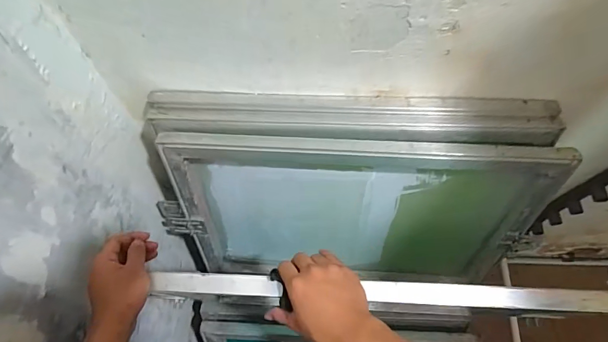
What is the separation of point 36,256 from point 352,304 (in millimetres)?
390

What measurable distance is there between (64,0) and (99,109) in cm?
16.6

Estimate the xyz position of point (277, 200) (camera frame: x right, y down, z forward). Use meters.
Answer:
(-0.055, 0.062, 0.730)

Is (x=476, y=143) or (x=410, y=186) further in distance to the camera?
(x=410, y=186)

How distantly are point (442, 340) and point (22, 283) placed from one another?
2.725ft

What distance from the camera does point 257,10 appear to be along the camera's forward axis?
1.463 ft

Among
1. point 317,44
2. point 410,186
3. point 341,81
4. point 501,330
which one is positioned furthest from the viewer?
point 501,330

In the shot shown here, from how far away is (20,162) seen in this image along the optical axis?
41.4cm

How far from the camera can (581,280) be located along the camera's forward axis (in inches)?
52.44

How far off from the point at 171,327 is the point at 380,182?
24.14 inches

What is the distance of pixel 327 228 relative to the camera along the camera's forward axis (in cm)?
77.4

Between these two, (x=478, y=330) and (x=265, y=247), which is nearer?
(x=265, y=247)

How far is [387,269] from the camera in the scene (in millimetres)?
907

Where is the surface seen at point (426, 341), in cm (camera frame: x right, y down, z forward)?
(29.3, 40.9, 85.1)

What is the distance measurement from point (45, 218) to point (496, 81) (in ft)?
2.178

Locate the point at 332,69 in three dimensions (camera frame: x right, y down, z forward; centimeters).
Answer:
(4.4, -15.6, 54.5)

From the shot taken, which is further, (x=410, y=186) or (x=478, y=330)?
(x=478, y=330)

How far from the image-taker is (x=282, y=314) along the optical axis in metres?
0.454

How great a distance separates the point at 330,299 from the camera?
0.410 m

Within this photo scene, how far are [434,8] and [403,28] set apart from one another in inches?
1.68

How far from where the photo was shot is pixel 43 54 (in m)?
0.447

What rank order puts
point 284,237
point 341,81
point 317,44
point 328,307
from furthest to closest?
point 284,237
point 341,81
point 317,44
point 328,307

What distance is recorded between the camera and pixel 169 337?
83.9 cm
